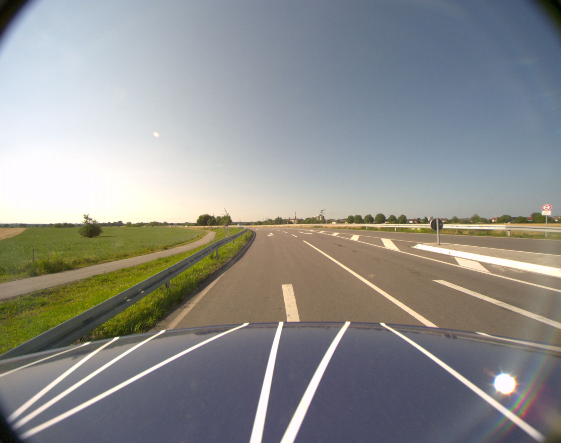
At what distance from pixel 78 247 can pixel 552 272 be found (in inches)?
1381

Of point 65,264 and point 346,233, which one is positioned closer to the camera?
point 65,264

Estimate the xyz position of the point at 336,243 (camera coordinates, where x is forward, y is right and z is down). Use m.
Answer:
(13.14, 3.62, 1.29)

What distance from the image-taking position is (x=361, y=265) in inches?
270

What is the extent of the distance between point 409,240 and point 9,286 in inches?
805

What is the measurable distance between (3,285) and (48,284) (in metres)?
2.06

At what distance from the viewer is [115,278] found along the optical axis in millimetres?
9087

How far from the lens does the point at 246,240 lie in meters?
15.8

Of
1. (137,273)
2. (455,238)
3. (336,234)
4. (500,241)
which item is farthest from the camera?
(336,234)

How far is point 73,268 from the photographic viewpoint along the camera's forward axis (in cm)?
1151

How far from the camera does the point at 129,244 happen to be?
24.9 meters

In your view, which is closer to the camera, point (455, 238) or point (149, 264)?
point (149, 264)

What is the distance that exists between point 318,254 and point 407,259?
3.57m

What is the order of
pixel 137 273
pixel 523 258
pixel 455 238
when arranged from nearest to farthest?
pixel 523 258 → pixel 137 273 → pixel 455 238

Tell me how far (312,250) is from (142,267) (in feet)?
33.0

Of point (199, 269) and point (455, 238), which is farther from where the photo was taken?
point (455, 238)

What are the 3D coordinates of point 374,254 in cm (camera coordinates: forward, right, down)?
(878, 415, 138)

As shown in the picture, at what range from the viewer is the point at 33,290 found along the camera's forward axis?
727 cm

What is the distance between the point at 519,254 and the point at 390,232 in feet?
39.3

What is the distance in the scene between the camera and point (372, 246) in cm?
1097

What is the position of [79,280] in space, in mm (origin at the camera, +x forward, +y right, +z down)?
(8747, -8992, 2530)

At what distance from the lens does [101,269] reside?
11.5 m

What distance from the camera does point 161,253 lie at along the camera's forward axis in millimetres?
19640
